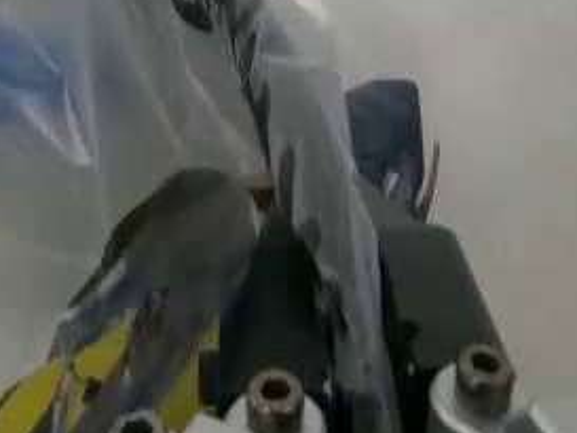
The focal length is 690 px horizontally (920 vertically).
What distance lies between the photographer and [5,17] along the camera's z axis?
6.02 inches

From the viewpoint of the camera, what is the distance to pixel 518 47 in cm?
38.0

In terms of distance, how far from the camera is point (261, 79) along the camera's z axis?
0.375 feet

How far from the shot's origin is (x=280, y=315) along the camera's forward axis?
0.326 ft

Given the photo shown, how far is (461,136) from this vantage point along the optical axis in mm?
398

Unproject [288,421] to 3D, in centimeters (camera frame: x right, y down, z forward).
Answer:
(0.0, 1.9, 8.4)

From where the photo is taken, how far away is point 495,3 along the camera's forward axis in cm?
36.9

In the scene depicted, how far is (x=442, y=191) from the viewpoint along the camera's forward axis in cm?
41.1

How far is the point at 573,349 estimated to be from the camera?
468mm

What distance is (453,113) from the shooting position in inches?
15.43
